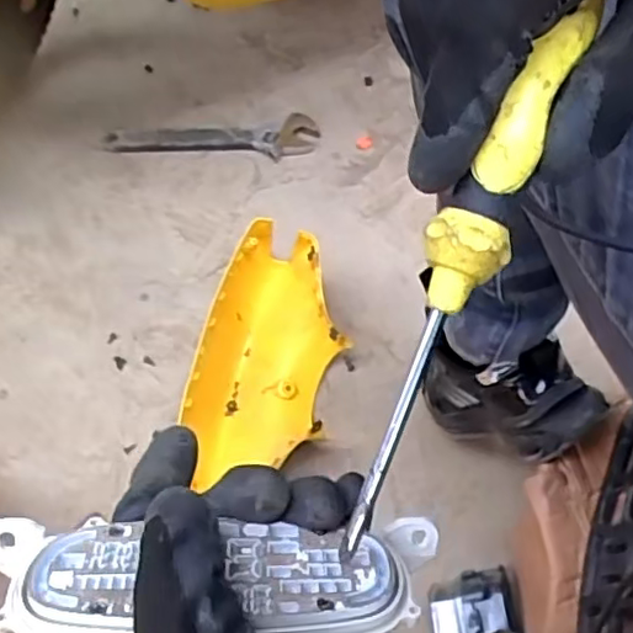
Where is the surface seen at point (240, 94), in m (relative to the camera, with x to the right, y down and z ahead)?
(-0.111, -0.327, 1.079)

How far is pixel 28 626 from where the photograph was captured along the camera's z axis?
0.22 m

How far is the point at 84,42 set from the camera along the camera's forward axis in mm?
1165

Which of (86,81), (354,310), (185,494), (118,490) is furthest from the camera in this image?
(86,81)

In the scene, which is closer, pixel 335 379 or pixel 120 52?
pixel 335 379

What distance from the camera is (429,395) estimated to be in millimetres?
743

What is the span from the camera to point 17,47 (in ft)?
2.91

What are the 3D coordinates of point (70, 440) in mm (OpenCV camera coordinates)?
(-276, 139, 833)

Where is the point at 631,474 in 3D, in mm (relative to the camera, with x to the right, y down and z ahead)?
(246, 124, 560)

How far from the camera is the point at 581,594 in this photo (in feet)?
1.80

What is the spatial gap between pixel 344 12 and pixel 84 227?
52.9 cm

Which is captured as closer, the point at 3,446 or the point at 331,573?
the point at 331,573

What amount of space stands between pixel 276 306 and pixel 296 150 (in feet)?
0.89

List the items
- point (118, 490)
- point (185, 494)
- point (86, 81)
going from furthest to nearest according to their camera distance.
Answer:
point (86, 81), point (118, 490), point (185, 494)

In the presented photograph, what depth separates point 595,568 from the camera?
55.1 centimetres

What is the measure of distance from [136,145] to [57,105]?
0.15 m

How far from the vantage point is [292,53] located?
44.83 inches

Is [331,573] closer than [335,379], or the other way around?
[331,573]

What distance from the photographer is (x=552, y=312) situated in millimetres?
544

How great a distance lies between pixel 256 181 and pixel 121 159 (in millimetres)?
192

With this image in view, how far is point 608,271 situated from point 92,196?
77.9 centimetres

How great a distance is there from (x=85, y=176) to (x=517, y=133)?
2.951 feet

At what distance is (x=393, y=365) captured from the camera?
0.85 metres
